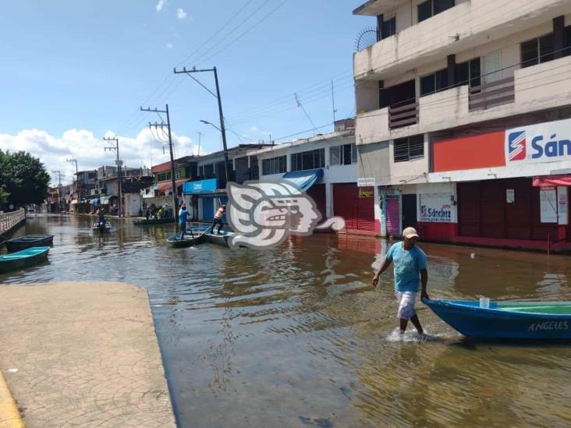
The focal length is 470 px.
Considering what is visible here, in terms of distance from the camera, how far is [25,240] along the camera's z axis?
2144 cm

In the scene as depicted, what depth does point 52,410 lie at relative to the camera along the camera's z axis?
4.31 meters

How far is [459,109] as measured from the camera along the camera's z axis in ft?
63.1

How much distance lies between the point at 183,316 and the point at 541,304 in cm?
615

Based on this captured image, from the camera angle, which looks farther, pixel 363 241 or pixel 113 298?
pixel 363 241

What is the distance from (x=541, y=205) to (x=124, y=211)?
199ft

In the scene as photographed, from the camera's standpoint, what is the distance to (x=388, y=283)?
38.2 feet

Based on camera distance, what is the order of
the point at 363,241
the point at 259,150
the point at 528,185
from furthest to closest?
the point at 259,150, the point at 363,241, the point at 528,185

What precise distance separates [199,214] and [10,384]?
4377cm

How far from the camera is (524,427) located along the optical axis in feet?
14.4

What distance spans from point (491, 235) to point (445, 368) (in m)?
15.1

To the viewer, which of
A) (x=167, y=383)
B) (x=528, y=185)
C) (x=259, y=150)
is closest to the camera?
(x=167, y=383)

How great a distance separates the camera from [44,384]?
4.88 m

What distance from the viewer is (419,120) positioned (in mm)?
21250

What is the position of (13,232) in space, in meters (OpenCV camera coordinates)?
(-21.09, 1.45, 36.28)

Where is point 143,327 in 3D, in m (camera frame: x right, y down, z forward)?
(-2.20, 1.76, 7.24)

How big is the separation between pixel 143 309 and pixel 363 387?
4.67 meters

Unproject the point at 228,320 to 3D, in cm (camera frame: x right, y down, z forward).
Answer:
(-104, 193, 846)

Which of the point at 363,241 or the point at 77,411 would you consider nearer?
the point at 77,411

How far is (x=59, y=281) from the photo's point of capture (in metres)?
13.4

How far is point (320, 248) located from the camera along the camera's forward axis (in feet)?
67.6

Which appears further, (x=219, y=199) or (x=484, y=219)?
(x=219, y=199)

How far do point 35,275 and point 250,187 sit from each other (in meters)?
23.9
